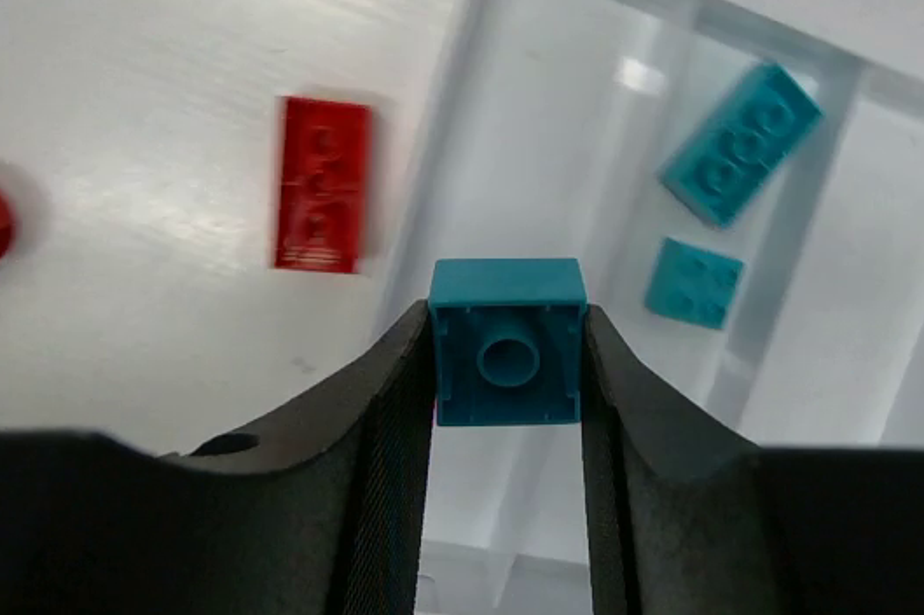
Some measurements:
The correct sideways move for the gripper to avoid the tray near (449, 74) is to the right.
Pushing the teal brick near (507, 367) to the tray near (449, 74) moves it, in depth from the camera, farther
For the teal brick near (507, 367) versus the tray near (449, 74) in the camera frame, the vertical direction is down.
